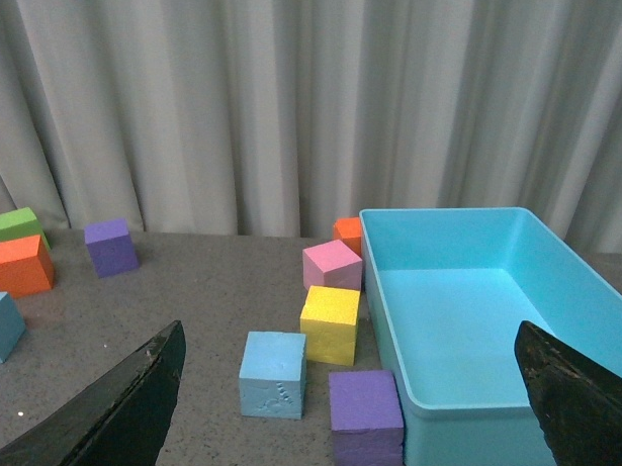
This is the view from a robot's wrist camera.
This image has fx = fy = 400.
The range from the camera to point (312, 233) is 75 centimetres.
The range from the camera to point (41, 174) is 68 centimetres.
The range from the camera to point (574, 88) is 60 centimetres.
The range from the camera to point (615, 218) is 67 centimetres.
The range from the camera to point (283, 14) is 55 centimetres.
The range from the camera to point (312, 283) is 55 centimetres.
